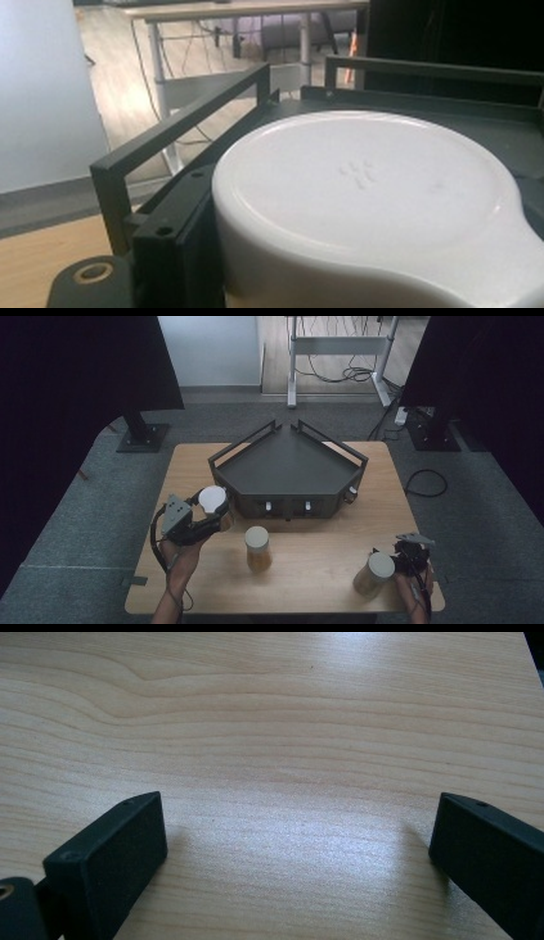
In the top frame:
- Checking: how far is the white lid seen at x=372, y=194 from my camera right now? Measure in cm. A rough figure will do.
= 7
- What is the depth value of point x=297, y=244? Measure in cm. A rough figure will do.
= 6
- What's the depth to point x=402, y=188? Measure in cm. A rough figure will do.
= 7
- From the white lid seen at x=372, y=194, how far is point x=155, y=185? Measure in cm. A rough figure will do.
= 190
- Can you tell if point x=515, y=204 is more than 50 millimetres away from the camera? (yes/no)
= Yes
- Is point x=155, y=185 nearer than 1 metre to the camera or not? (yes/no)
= No
